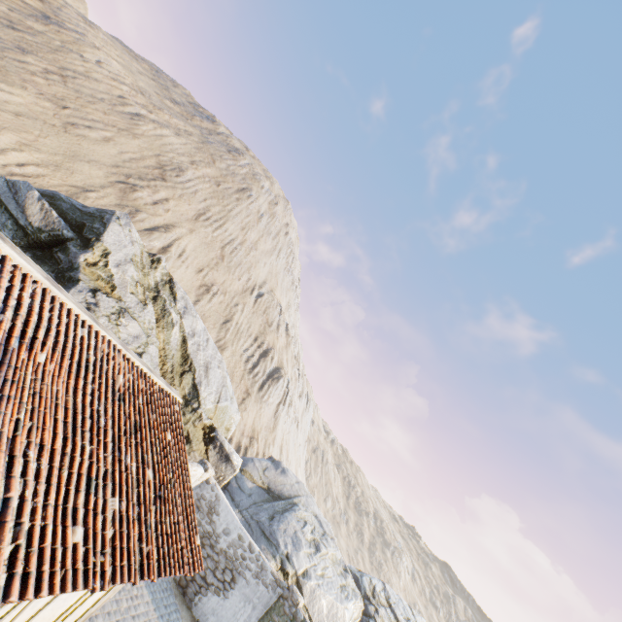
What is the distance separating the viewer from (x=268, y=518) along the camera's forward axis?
15.3 m

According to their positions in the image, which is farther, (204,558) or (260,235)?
(260,235)

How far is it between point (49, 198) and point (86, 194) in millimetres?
15511

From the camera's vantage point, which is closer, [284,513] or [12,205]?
[12,205]

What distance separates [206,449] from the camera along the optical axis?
15.0 m

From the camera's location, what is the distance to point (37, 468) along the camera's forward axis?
3744mm

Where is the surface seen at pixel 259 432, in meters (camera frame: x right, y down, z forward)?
(-6.22, 14.58, 37.19)

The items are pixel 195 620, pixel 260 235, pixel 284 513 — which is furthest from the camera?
pixel 260 235

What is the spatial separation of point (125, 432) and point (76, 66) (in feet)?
167

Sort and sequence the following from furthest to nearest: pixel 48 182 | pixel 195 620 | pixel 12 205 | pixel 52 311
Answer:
pixel 48 182 → pixel 12 205 → pixel 195 620 → pixel 52 311

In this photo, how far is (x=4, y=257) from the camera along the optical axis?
4.55 m

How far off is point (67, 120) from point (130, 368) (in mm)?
38413

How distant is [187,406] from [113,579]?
11.0 m

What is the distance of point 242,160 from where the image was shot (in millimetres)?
66812

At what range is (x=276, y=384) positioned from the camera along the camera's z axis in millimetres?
44156

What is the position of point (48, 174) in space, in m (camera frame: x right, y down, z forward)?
(-22.33, -11.60, 26.42)

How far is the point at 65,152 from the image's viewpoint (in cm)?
2952

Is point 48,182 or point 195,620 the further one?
point 48,182

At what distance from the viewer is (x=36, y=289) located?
493 cm

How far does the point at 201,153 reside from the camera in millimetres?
53562

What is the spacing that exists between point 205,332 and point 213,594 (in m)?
11.7

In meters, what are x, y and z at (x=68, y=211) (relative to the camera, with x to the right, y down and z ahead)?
(-11.99, -4.93, 15.38)

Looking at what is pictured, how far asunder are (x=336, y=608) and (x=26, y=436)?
53.4 feet
